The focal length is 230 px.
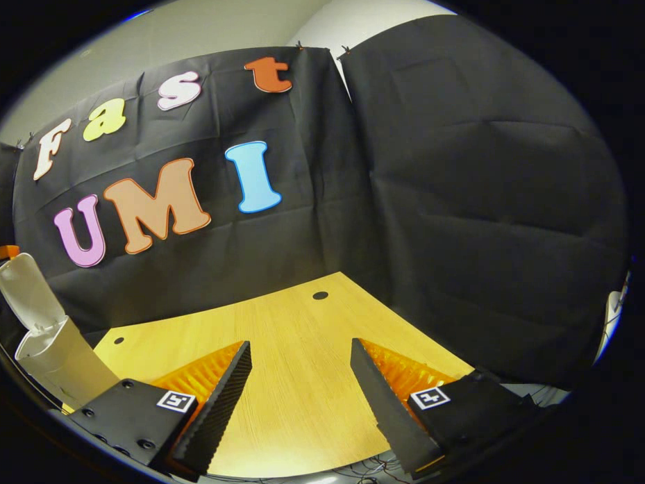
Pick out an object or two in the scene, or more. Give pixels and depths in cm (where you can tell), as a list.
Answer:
- black cloth wall (481, 201): 53.8 cm
- bin (64, 361)

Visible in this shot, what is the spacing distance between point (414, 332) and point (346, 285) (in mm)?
370

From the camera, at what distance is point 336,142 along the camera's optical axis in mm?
851

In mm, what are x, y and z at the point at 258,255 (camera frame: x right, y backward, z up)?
(-237, -828, -53)

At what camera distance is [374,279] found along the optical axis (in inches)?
41.81

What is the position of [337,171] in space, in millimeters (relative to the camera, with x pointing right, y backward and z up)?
(67, -879, 323)

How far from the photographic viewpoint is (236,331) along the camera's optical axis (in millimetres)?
592

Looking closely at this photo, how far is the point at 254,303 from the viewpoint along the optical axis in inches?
30.19

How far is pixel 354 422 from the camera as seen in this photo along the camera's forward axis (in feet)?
0.861

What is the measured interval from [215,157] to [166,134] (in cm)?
23.9

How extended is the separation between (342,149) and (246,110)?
0.422 metres

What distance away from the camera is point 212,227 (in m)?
0.747

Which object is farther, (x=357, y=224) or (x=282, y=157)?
(x=357, y=224)

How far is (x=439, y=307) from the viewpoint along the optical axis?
30.85 inches

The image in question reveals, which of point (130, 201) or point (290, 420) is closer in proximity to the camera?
point (290, 420)

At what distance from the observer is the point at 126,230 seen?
0.615 m

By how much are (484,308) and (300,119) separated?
1.019 meters

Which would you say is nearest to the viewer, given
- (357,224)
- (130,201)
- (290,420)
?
(290,420)
